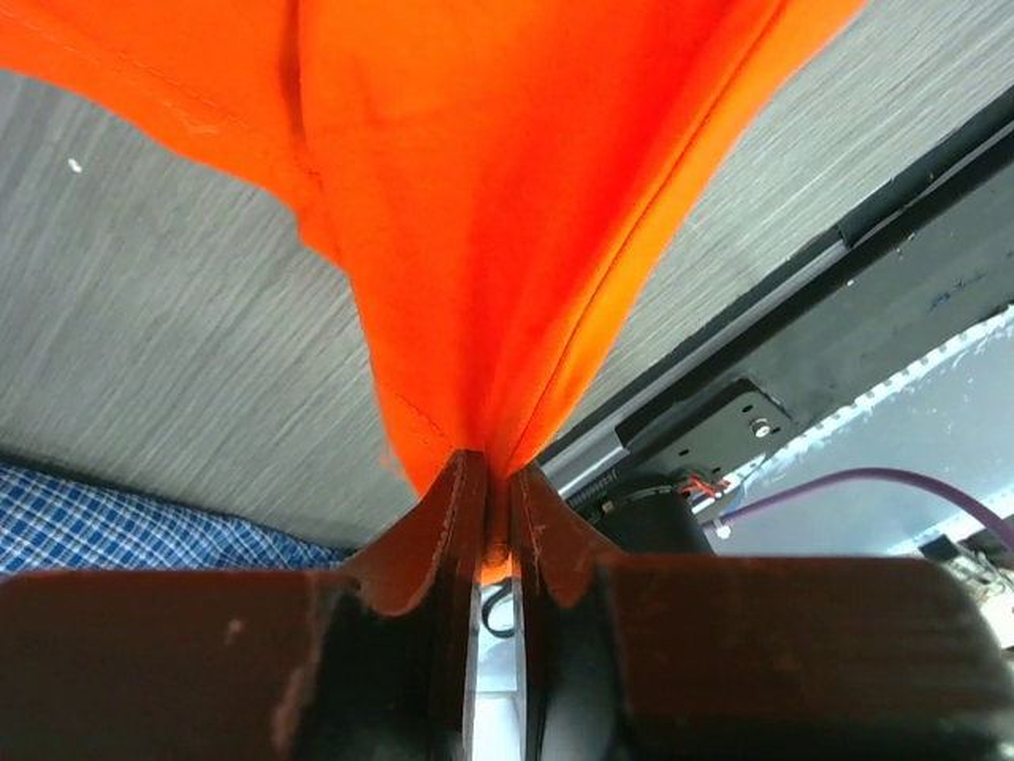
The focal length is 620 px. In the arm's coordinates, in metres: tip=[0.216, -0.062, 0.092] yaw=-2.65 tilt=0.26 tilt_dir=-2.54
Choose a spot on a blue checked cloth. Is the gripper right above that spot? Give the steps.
Blue checked cloth: at (57, 523)
Where the gripper would land: (462, 358)
Offset right in the picture ≈ -0.139 m
Offset up in the picture ≈ -0.065 m
Picture right, in the arm's axes = (cos(yaw), sin(yaw)) = (cos(-2.65), sin(-2.65)) = (-0.882, -0.472)
Picture up, in the arm's axes = (-sin(yaw), cos(yaw)) = (0.472, -0.882)
Move = offset right * picture right + offset up * picture up = -0.139 * (-0.882, -0.472) + (-0.065) * (0.472, -0.882) = (0.092, 0.123) m
Target = tip + move = (0.216, -0.062) + (0.092, 0.123) = (0.308, 0.061) m
Length of the move = sqrt(0.092^2 + 0.123^2) = 0.154 m
Lined up (within 0.02 m)? 0.154 >= 0.02, so no
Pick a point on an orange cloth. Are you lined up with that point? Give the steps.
Orange cloth: at (498, 159)
Where the gripper would land: (462, 358)
Offset right in the picture ≈ 0.020 m
Offset up in the picture ≈ 0.038 m
Picture right, in the arm's axes = (cos(yaw), sin(yaw)) = (cos(-2.65), sin(-2.65)) = (-0.882, -0.472)
Picture up, in the arm's axes = (-sin(yaw), cos(yaw)) = (0.472, -0.882)
Move = offset right * picture right + offset up * picture up = 0.020 * (-0.882, -0.472) + 0.038 * (0.472, -0.882) = (0.000, -0.043) m
Target = tip + move = (0.216, -0.062) + (0.000, -0.043) = (0.216, -0.105) m
Length of the move = sqrt(0.000^2 + (-0.043)^2) = 0.043 m
Lined up (within 0.02 m)? 0.043 >= 0.02, so no
